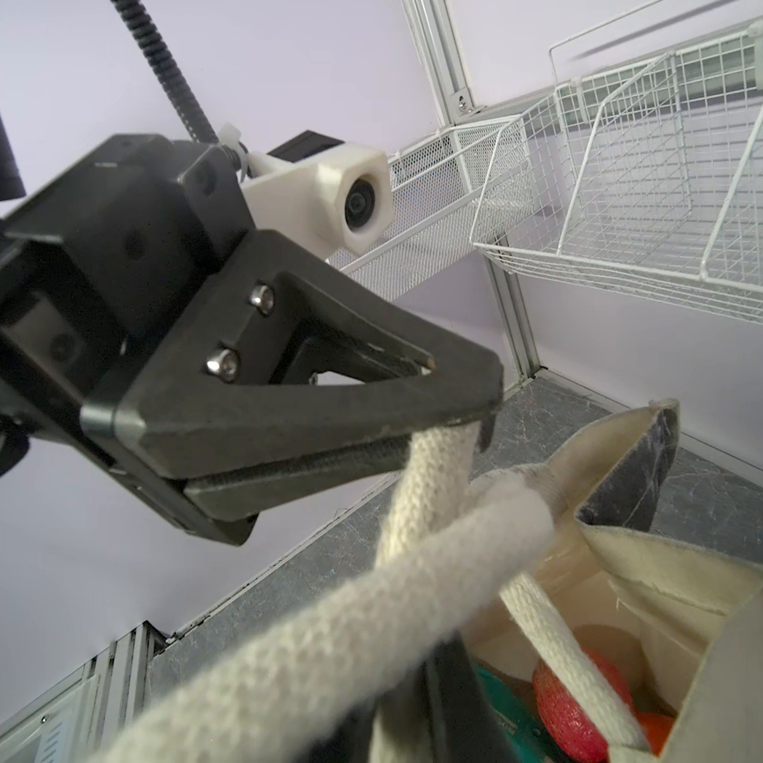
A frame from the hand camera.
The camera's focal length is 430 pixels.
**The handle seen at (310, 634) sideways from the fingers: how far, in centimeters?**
Looks like 1.1 cm to the left.

